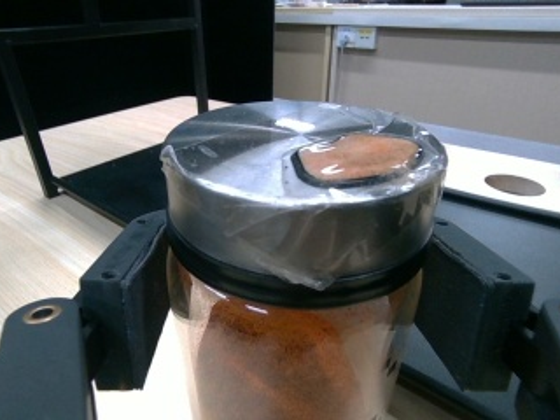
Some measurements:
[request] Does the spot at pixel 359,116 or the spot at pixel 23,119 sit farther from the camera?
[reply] the spot at pixel 23,119
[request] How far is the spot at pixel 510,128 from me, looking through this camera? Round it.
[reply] 142 cm
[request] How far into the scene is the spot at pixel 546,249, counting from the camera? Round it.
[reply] 30 cm
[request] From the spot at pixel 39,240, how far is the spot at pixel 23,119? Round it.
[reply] 12 cm
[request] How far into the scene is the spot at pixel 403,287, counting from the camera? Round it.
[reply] 8 cm
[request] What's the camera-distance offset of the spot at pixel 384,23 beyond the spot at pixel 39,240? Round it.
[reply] 119 cm
